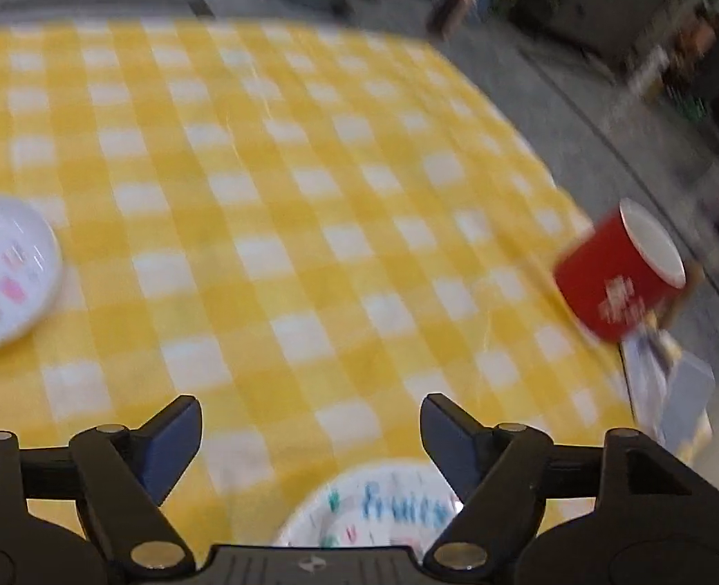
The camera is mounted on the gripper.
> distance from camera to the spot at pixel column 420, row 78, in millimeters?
579
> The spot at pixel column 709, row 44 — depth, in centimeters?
327.9
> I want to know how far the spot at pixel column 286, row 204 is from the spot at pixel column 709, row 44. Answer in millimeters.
4707
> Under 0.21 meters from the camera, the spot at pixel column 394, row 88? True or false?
false
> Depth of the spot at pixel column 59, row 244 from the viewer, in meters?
0.259
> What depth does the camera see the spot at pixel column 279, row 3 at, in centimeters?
152.0
